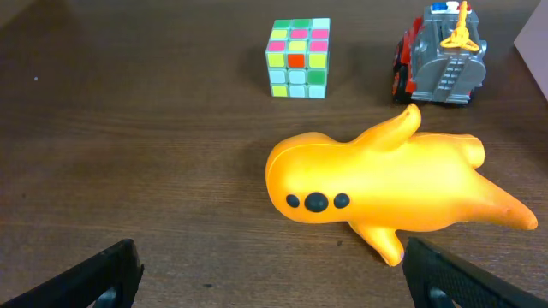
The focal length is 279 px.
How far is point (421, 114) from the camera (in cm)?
26.2
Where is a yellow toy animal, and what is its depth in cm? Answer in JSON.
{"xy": [386, 183], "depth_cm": 16.3}
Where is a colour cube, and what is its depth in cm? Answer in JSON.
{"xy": [299, 58], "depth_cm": 25.3}
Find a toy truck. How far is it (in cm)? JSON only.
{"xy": [441, 53], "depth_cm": 20.7}
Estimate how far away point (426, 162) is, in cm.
16.2
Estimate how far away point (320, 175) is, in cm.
16.6
